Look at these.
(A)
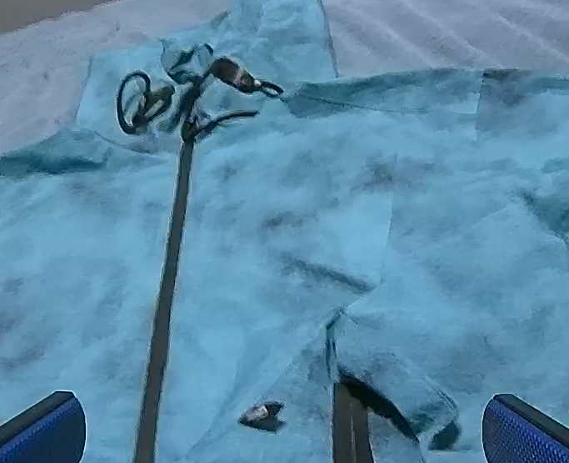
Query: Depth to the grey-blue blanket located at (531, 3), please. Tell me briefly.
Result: Roughly 0.686 m from the viewpoint.
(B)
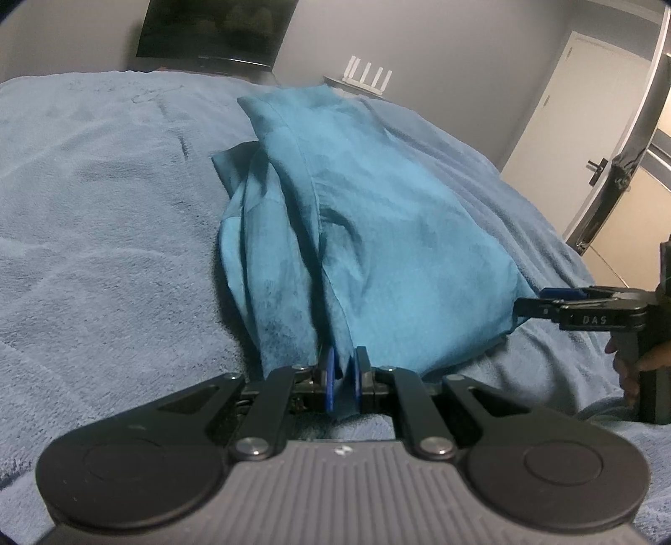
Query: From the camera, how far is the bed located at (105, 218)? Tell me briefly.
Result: 0.209 m or so.
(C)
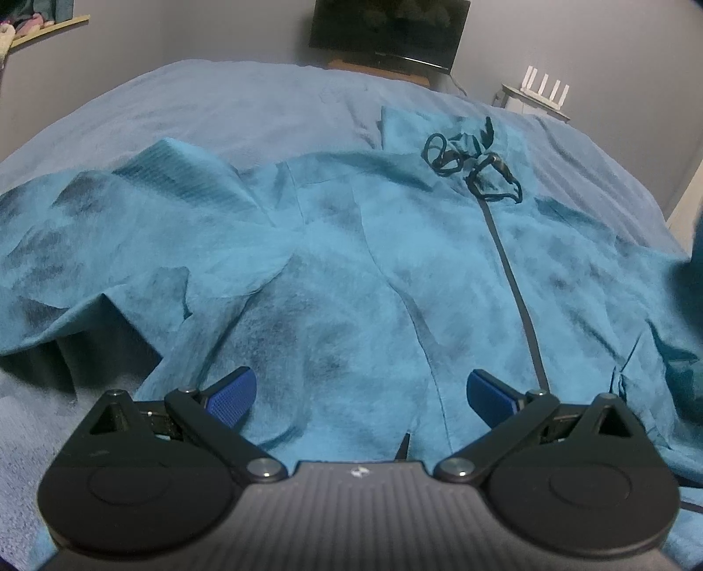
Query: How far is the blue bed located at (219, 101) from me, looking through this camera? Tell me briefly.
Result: Its depth is about 0.538 m.
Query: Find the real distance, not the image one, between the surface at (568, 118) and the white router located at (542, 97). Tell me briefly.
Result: Estimated: 0.198 m.
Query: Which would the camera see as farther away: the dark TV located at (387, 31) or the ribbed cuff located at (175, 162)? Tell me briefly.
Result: That would be the dark TV.
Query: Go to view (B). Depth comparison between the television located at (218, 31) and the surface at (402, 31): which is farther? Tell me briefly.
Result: The surface at (402, 31) is the farther one.
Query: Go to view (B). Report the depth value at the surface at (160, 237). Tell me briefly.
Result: Roughly 0.227 m from the viewpoint.
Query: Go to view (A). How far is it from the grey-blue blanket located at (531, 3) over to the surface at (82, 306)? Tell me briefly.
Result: That's roughly 0.615 m.
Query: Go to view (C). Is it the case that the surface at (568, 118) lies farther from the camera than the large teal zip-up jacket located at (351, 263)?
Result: Yes.
